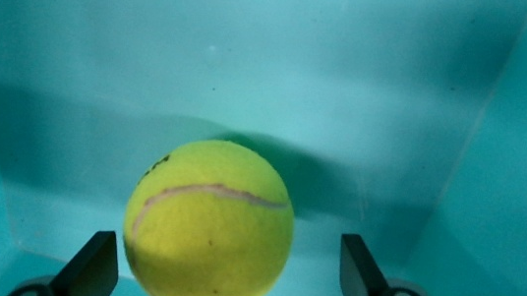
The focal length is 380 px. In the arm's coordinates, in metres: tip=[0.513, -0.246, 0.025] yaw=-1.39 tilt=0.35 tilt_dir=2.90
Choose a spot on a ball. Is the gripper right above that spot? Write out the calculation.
Ball: at (207, 240)
Spot straight below the gripper: (232, 242)
Gap right in the image ≈ -0.003 m
Gap up in the image ≈ 0.026 m
Image right, in the arm's axes = (cos(yaw), sin(yaw)) = (cos(-1.39), sin(-1.39)) = (0.180, -0.984)
Image up, in the arm's axes = (-sin(yaw), cos(yaw)) = (0.984, 0.180)
Move = gap right × image right + gap up × image up = -0.003 × (0.180, -0.984) + 0.026 × (0.984, 0.180) = (0.025, 0.008) m
Goal = tip + move = (0.513, -0.246) + (0.025, 0.008) = (0.538, -0.238) m
Length of the move = √(0.025² + 0.008²) = 0.026 m
Lined up (within 0.02 m)? 0.026 ≥ 0.02, so no
